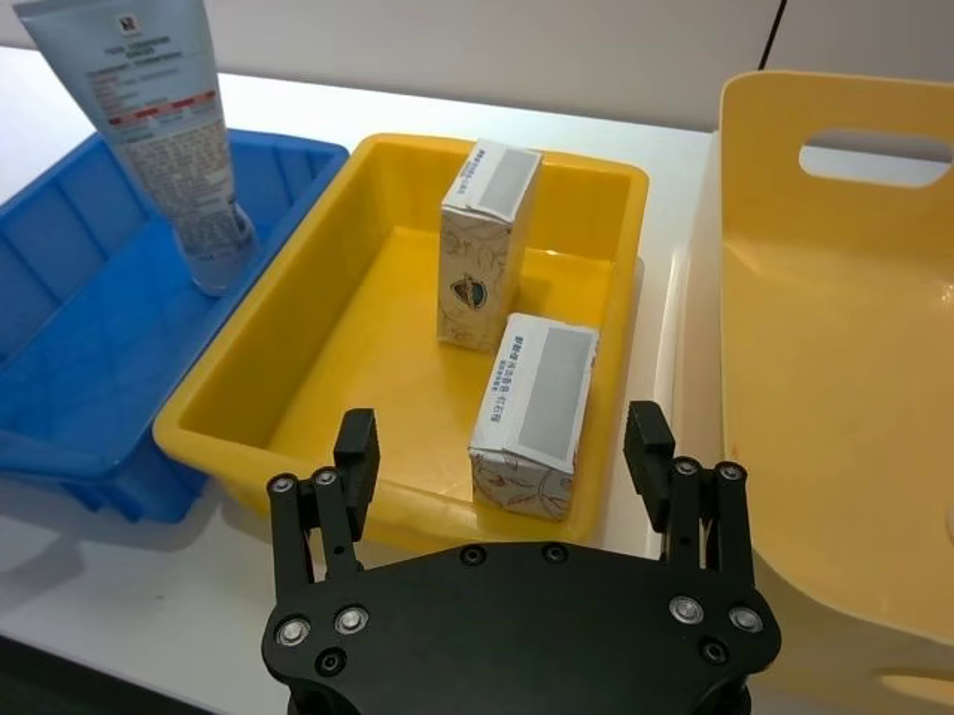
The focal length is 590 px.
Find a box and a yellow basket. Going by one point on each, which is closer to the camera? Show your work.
Box: at (525, 440), depth: about 18.0 cm
Yellow basket: at (330, 335), depth: about 33.9 cm
Depths: 18.0 < 33.9
Closer to the camera: box
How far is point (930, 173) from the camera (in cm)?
42.6
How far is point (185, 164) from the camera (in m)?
0.30
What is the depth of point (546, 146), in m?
0.47
